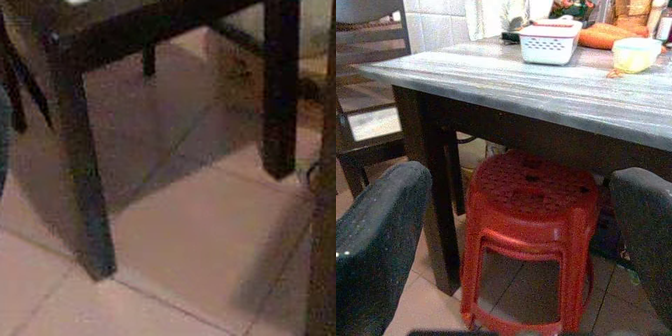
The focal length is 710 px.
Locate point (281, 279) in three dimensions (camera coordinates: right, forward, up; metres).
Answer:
(0.161, 1.033, -0.155)

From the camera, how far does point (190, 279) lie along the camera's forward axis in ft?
3.427

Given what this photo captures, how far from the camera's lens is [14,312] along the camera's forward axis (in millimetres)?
1021

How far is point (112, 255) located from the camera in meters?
1.030

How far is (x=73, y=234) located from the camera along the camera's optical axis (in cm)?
112.1

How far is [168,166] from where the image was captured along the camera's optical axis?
1221 millimetres

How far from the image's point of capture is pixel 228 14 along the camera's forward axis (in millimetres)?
882

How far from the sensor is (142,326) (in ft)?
3.261

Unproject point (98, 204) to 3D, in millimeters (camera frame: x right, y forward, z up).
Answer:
(-92, 954, -46)

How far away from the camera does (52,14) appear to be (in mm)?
809

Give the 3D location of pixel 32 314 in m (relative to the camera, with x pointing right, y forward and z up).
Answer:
(-0.188, 1.017, -0.199)

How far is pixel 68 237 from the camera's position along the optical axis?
1.115m
